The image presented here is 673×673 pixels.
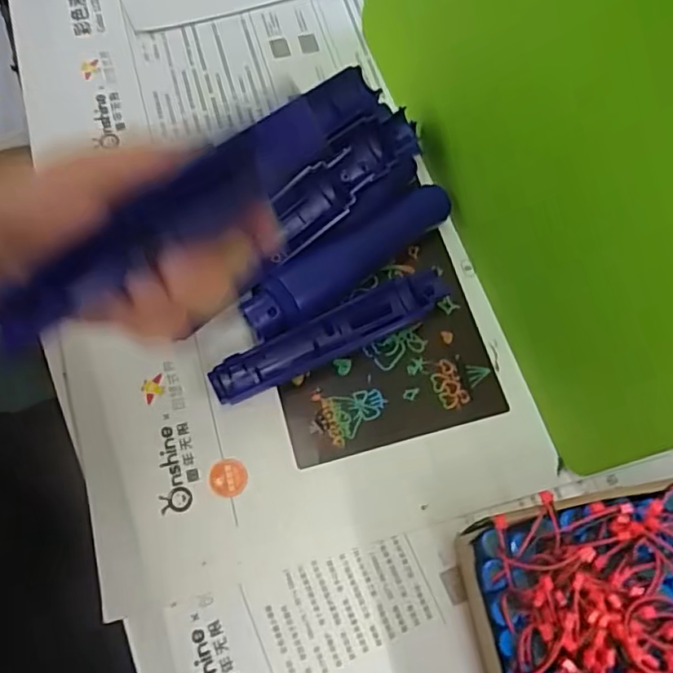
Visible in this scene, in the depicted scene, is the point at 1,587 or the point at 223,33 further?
the point at 223,33

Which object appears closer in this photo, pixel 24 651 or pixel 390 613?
pixel 390 613

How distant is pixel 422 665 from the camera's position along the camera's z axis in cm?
34.6

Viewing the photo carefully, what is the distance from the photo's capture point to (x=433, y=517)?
0.372m

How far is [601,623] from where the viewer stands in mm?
292

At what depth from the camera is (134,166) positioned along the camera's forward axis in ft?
0.796

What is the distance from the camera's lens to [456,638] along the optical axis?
352 millimetres

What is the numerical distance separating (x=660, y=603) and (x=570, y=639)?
0.188 feet

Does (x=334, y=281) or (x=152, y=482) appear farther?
(x=334, y=281)

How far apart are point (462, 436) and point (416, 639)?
12.4cm

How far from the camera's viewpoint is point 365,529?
36.7 centimetres

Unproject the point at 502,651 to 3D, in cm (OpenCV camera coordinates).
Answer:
(8.5, 16.1, 30.7)

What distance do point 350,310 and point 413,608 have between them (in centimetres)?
19.0

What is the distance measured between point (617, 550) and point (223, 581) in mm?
217

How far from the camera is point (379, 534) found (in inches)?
14.42

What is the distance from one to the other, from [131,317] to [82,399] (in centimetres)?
14.7

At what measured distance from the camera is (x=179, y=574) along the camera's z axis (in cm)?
34.5

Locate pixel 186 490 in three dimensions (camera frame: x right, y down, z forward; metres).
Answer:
(-0.091, 0.093, 0.362)

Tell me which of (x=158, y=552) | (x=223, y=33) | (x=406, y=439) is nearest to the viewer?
(x=158, y=552)

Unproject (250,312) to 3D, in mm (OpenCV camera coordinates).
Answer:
(-54, -15, 375)

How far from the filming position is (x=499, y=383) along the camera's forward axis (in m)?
0.407

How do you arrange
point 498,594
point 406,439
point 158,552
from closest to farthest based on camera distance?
point 498,594 → point 158,552 → point 406,439

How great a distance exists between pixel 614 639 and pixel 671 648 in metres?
0.032
